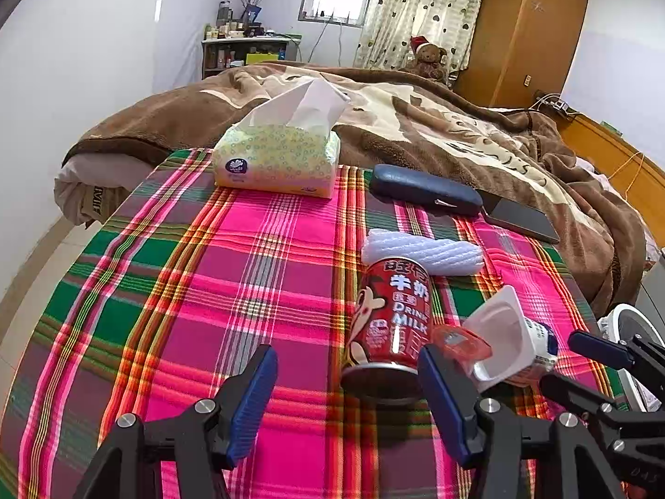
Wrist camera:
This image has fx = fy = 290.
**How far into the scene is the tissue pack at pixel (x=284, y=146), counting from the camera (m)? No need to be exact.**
0.27

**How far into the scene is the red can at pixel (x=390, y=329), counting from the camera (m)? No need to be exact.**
0.15

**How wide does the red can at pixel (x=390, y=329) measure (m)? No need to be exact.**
0.04

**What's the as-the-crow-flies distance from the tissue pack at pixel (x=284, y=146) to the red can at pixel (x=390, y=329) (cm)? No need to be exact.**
22

